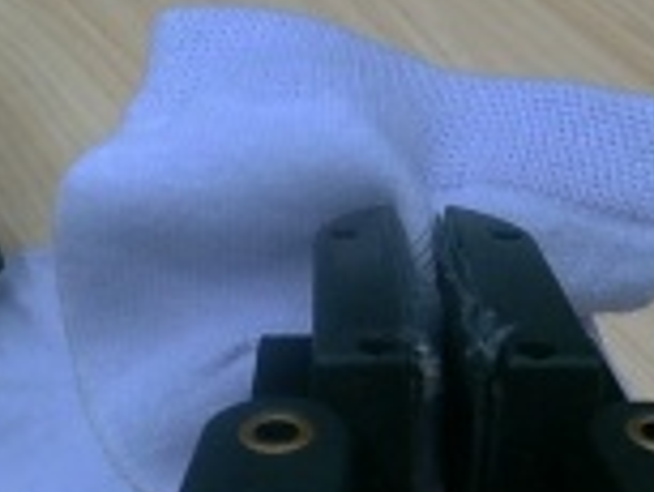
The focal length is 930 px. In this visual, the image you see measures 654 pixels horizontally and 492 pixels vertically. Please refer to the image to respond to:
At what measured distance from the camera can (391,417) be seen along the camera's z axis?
0.075 m

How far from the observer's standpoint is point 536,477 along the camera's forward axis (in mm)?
75

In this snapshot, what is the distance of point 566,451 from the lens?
0.075 meters

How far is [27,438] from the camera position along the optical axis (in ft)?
0.760

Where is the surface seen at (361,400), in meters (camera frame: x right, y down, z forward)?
(0.003, 0.012, 0.074)

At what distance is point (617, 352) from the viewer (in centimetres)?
25.6

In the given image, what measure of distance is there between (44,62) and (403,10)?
0.418 feet

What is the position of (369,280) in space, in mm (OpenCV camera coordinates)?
(4, 3, 84)

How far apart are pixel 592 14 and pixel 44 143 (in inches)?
7.80

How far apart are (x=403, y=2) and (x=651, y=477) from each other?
0.294 metres

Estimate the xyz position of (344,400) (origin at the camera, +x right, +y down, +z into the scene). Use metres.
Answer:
(0.001, 0.012, 0.074)

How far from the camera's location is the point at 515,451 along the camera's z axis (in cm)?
7.5

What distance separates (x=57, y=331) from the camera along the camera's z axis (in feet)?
0.817

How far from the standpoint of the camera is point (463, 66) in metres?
0.321

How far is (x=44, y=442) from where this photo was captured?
231mm
